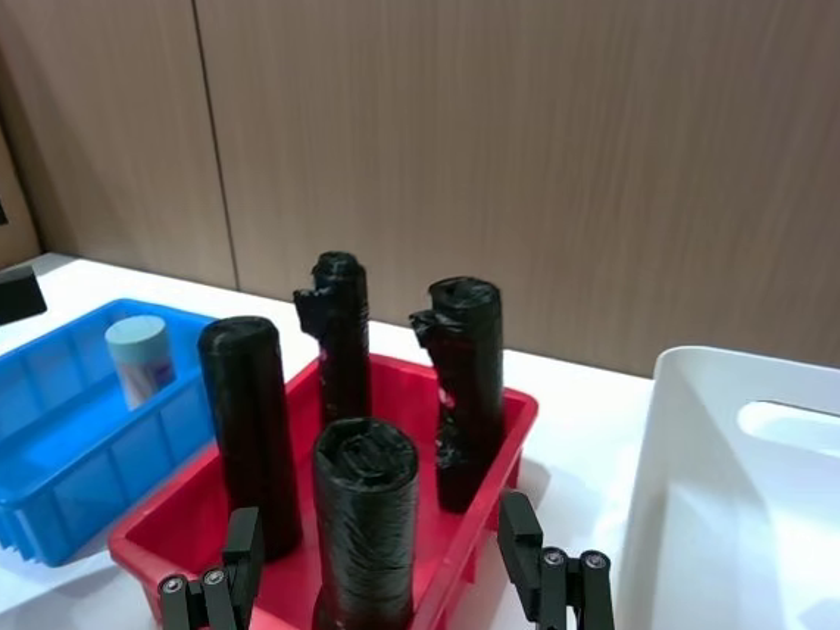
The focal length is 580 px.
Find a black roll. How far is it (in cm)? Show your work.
Location: (240, 349)
Edges: (218, 442), (288, 433)
Apparent span = sqrt((288 - 218)^2 + (442 - 433)^2) = 71 px
Real span: about 4.0 cm
Distance = focal length * real span / apparent span = 580 * 4.0 / 71 = 32.7 cm
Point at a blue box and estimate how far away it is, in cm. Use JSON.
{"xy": [27, 446], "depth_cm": 48.6}
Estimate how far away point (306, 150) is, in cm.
62.1
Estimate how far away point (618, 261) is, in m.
0.52
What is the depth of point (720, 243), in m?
0.48
